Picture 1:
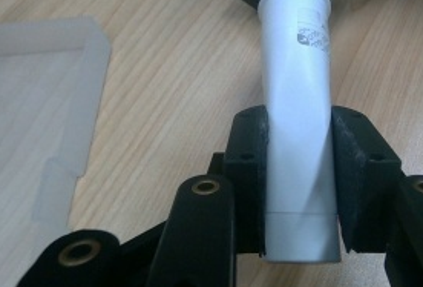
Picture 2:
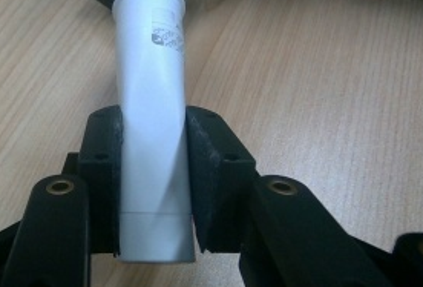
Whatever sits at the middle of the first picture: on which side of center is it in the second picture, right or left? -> left
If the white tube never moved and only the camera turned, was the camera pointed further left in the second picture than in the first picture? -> no
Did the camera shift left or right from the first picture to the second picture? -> right
